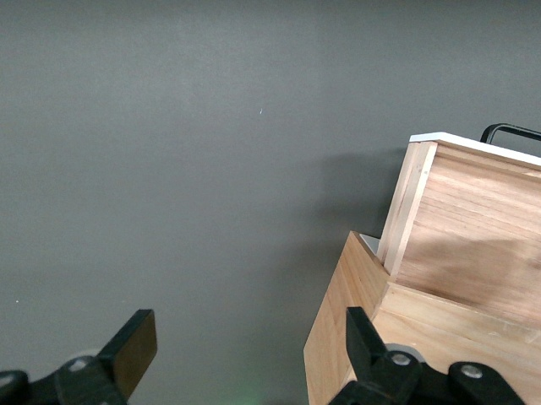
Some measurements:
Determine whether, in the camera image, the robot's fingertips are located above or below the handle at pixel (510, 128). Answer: In the camera image, the robot's fingertips are below the handle at pixel (510, 128).
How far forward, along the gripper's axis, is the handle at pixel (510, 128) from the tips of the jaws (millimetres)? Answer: 240 mm from the fingertips.
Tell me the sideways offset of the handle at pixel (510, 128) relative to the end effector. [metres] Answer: Roughly 0.295 m right for the handle at pixel (510, 128).
